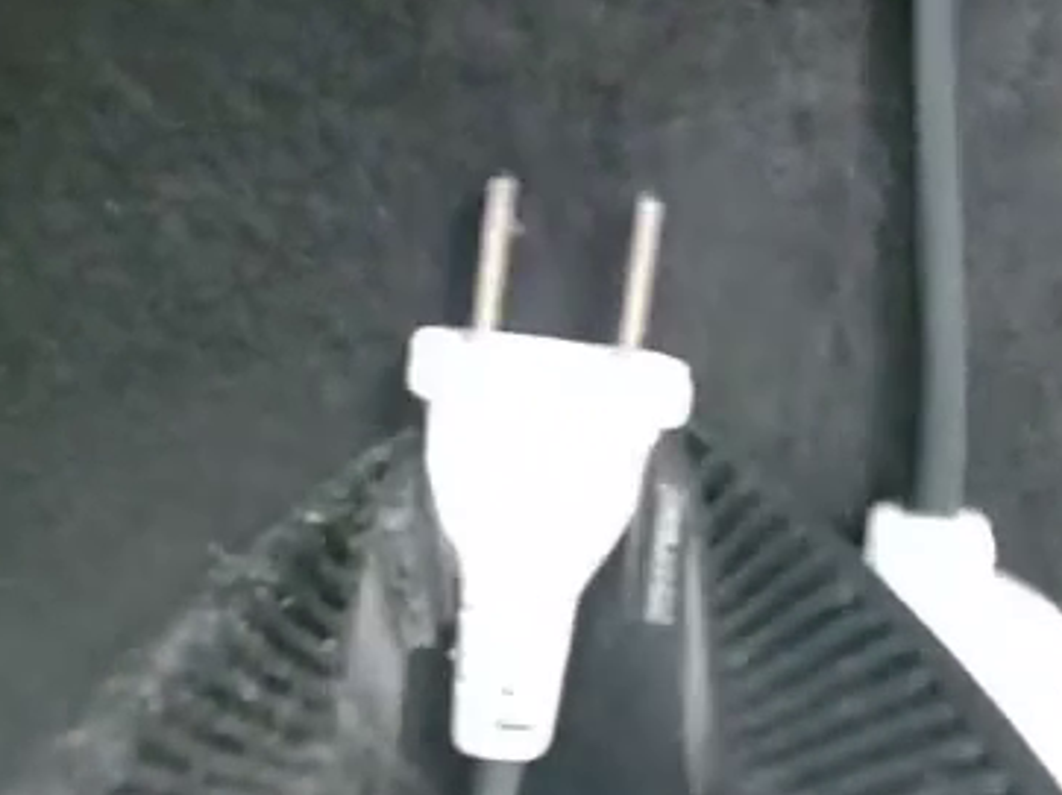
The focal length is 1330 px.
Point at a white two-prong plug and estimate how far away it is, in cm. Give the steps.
Location: (544, 429)
Opposite edges: (429, 479), (651, 452)
Apparent size = sqrt((651 - 429)**2 + (479 - 452)**2) = 224 px
Actual size ~ 1.9 cm
Depth = focal length * actual size / apparent size = 1330 * 1.9 / 224 = 11.3 cm
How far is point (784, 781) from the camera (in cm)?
8.7
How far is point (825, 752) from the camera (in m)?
0.09
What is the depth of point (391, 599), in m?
0.11
